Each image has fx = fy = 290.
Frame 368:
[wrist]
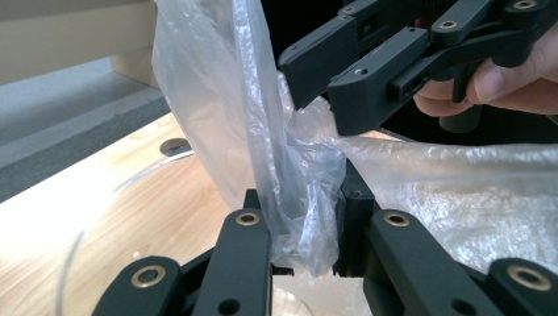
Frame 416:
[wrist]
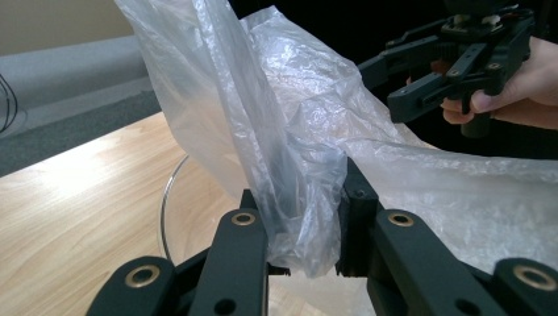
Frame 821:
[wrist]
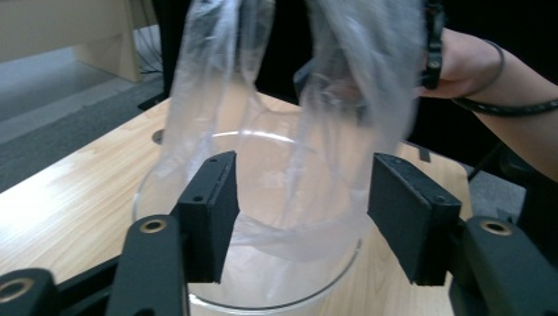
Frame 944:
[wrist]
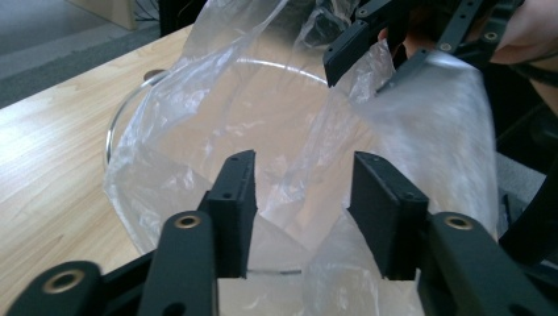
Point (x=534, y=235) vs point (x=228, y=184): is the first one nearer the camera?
no
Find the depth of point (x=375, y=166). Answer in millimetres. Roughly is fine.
~92 mm
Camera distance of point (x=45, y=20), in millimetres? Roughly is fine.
~1643 mm
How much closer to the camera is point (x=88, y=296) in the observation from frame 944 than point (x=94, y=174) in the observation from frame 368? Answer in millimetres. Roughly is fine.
340 mm
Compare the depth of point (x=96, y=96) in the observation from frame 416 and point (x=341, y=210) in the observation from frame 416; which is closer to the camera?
point (x=341, y=210) in the observation from frame 416
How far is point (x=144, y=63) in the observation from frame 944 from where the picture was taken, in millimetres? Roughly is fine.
~453 mm
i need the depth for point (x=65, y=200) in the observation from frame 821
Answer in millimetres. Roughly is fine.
~368 mm
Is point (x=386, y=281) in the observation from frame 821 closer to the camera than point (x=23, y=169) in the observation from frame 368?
yes
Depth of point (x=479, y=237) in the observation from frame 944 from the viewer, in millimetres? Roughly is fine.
~61 mm
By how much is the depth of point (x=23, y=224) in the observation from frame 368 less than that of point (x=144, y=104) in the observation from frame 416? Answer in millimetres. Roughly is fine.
1283 mm
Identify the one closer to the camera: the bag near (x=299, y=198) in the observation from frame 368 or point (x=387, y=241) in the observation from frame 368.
point (x=387, y=241) in the observation from frame 368
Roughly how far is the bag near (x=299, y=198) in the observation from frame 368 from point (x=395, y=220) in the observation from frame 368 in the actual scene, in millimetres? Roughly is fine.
~29 mm
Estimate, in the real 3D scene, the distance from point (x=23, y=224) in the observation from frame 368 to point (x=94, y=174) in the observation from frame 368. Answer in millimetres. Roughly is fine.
~94 mm
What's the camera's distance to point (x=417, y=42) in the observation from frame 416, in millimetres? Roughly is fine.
~258 mm
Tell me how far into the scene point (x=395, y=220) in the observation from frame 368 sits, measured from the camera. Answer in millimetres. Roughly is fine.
~78 mm
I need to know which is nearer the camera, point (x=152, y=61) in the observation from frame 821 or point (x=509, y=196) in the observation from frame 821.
point (x=509, y=196) in the observation from frame 821
